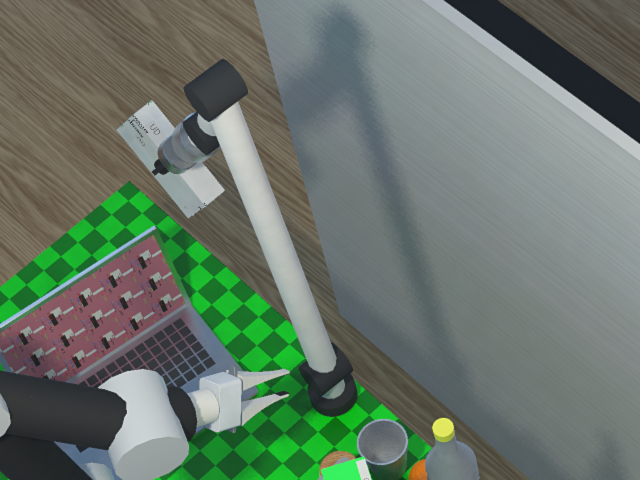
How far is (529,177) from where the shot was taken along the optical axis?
3.23 meters

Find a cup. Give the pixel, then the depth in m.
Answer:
(384, 448), 3.321 m

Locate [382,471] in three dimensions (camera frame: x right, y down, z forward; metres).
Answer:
(0.096, 0.357, 3.254)

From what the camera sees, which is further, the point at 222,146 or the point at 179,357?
the point at 179,357

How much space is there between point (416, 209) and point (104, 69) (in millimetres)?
1504

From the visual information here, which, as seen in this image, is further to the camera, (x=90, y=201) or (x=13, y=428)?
(x=90, y=201)

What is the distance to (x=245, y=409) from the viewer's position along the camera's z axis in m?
3.07

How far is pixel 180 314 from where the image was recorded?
138.27 inches

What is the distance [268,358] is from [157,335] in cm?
19.3

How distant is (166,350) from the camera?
3477mm

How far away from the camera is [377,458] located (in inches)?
130.82

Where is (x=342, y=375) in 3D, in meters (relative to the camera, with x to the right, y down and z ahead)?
(0.035, 0.213, 3.308)

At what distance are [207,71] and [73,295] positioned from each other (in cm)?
69.0

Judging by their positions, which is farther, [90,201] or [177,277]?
[90,201]

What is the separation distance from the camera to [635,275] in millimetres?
3165

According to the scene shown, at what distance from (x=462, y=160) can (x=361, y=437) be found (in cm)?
48.3

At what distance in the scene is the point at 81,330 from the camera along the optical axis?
3417mm

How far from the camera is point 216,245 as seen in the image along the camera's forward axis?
469.8 cm
